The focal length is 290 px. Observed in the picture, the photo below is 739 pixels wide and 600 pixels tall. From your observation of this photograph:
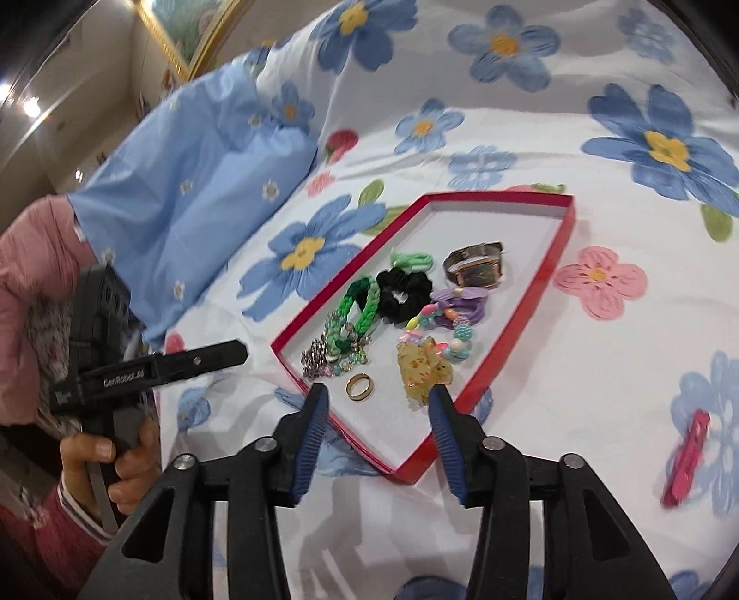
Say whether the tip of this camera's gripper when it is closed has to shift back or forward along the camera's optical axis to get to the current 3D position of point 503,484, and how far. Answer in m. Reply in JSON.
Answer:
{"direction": "back", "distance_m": 0.071}

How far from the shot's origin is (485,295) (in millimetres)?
218

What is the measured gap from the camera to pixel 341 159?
582 millimetres

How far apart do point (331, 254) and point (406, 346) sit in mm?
238

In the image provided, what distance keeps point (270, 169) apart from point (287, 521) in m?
0.69

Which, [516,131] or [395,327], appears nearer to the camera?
[395,327]

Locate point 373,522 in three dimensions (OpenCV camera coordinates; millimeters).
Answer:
(-1, 104, 117)

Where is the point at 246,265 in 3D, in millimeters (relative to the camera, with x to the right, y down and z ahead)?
(-260, -105, 530)

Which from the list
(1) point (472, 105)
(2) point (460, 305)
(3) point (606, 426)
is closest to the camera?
(3) point (606, 426)

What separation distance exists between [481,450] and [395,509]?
0.257ft

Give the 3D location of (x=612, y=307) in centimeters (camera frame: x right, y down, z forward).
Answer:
(17.4, -0.7, 15.6)

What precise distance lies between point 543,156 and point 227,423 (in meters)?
0.48

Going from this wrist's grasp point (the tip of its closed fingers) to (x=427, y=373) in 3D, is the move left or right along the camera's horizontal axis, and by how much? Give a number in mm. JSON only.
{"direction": "right", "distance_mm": 33}

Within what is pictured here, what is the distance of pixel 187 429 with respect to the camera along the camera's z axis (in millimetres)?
218

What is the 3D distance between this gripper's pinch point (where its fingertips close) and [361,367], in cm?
11.3

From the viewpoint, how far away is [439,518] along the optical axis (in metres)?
0.12

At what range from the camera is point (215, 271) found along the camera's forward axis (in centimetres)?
57.5

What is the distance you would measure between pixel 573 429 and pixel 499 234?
20.9 centimetres

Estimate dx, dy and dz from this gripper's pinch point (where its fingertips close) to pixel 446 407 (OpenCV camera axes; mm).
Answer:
(25, -3, -31)

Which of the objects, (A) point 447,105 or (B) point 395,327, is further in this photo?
(A) point 447,105

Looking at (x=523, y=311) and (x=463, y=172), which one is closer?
(x=523, y=311)

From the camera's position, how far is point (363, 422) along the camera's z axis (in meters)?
0.20

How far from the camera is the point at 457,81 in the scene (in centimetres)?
34.8

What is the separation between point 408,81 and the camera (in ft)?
1.29

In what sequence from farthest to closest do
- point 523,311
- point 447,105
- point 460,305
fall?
point 447,105
point 460,305
point 523,311

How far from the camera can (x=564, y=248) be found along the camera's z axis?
0.21m

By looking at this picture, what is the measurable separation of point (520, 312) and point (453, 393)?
0.232ft
